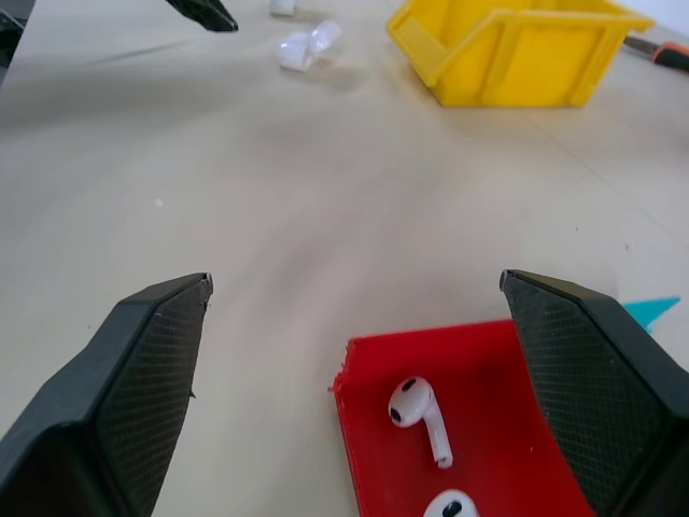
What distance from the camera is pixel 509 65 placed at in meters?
0.349

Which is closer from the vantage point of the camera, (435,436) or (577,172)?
(435,436)

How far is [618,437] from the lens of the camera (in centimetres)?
6.3

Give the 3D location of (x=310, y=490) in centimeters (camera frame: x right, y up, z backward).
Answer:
(-1.0, -8.5, -15.4)

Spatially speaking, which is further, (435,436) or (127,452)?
(435,436)

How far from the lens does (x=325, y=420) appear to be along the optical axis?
17.2cm

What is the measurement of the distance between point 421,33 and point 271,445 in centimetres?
35.3

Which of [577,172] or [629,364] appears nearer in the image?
[629,364]

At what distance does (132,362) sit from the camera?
0.063m

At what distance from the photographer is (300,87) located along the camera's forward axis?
0.367m

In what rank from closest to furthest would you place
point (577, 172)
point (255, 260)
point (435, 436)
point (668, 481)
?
point (668, 481)
point (435, 436)
point (255, 260)
point (577, 172)

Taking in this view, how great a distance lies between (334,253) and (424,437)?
0.351 ft

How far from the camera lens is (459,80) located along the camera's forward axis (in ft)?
1.148

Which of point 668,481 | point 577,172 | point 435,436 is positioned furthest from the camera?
point 577,172

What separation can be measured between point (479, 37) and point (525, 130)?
0.295ft

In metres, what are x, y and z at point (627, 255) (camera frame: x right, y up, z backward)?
(0.186, 0.002, -0.270)

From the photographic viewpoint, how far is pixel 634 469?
61 mm

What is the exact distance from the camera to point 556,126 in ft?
1.231

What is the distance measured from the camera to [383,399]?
0.589ft

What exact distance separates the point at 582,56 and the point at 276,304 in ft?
1.137

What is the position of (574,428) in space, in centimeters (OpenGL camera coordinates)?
(4.1, -3.0, -7.4)

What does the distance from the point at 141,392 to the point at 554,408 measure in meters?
0.073
